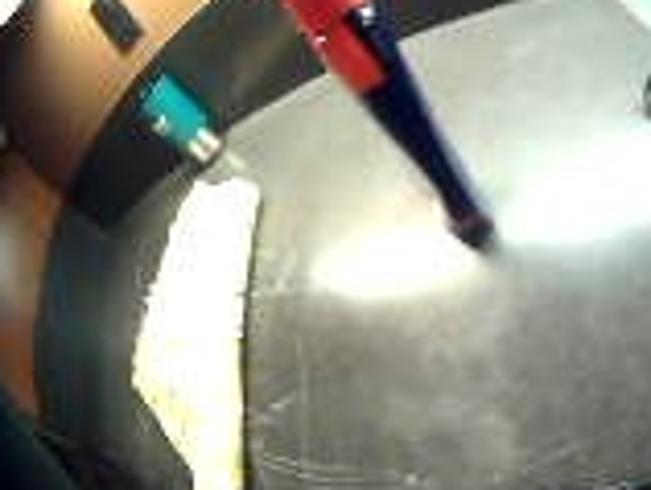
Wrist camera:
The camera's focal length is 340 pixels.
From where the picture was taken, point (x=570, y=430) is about 16.1 cm away.
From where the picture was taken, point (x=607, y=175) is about 19.5 cm away.
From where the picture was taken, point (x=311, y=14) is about 11.7 cm away.
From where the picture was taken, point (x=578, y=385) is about 16.7 cm away.
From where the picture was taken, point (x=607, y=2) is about 24.1 cm away.
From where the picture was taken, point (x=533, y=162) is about 24.1 cm away.
